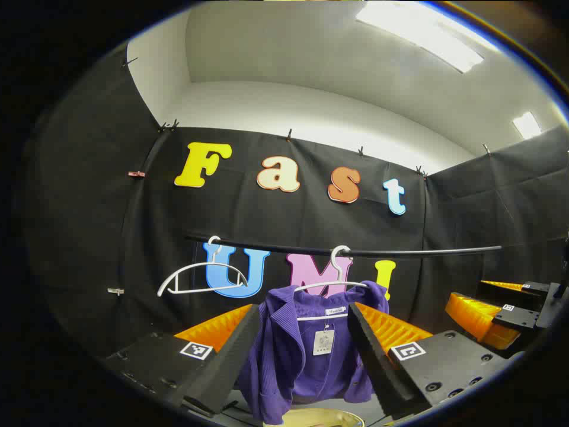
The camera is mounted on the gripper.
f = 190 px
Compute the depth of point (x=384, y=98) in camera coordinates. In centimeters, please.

approximately 160.0 centimetres

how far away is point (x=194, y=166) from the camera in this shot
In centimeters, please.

approximately 94.3 centimetres

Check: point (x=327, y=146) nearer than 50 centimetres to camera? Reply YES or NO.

NO

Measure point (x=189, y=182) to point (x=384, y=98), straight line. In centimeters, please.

approximately 223.5 centimetres

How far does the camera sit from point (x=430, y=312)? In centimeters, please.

approximately 71.5 centimetres

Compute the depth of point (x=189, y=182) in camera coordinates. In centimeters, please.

approximately 91.9 centimetres

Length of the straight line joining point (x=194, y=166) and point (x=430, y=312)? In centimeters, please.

approximately 166.8 centimetres

